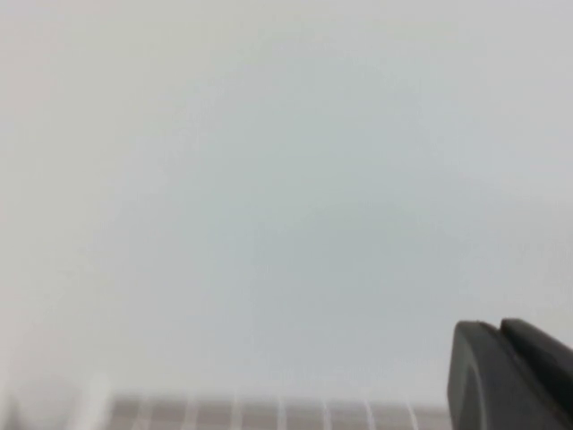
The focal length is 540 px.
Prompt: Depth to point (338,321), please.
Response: 20.8 inches

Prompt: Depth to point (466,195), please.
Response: 19.1 inches

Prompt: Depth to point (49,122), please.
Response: 17.6 inches

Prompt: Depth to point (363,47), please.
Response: 16.4 inches

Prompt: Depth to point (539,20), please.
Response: 16.2 inches

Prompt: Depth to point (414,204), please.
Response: 19.2 inches

